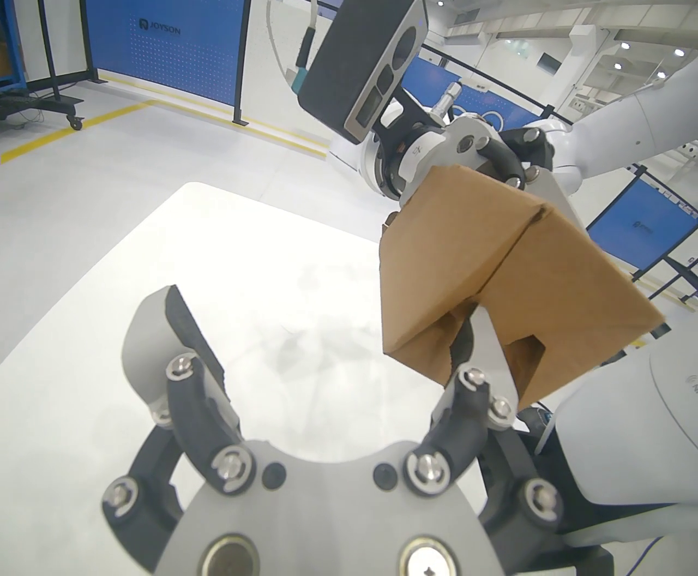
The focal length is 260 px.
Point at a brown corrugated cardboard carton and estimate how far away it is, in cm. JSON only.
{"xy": [471, 239], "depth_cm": 9.8}
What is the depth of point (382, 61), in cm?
10.9
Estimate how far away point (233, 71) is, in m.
2.368
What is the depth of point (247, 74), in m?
2.388
